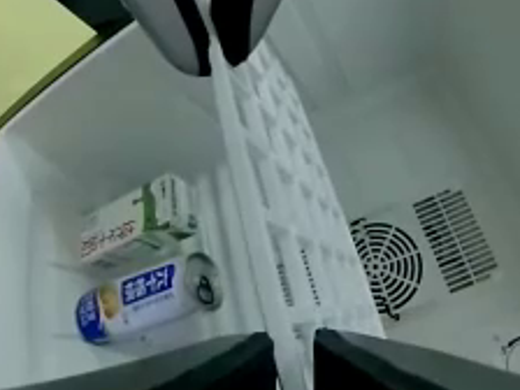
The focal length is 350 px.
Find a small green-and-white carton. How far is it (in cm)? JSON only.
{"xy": [138, 221], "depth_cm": 28.8}
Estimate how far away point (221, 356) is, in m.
0.085
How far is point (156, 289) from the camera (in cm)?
24.3
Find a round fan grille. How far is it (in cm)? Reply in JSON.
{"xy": [386, 261], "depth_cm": 30.1}
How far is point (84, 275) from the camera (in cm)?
29.8
